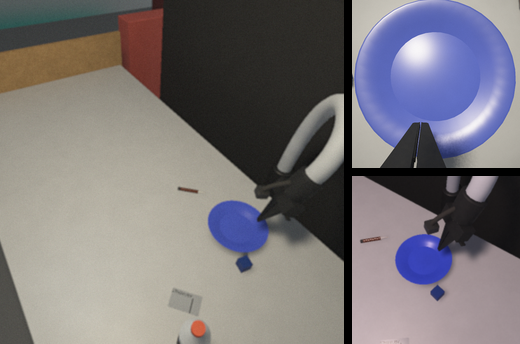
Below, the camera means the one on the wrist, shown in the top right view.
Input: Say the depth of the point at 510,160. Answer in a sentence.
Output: In this image, the depth of the point at 510,160 is roughly 7.0 inches.
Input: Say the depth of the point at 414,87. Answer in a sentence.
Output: In this image, the depth of the point at 414,87 is roughly 7.0 inches.
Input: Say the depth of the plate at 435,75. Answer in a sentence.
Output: In this image, the depth of the plate at 435,75 is roughly 7.1 inches.
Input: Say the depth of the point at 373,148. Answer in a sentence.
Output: In this image, the depth of the point at 373,148 is roughly 6.8 inches.
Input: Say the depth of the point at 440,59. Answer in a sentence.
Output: In this image, the depth of the point at 440,59 is roughly 7.2 inches.
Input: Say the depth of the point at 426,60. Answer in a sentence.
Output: In this image, the depth of the point at 426,60 is roughly 7.1 inches.
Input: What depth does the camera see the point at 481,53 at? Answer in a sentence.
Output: From where the picture was taken, the point at 481,53 is about 7.1 inches away.
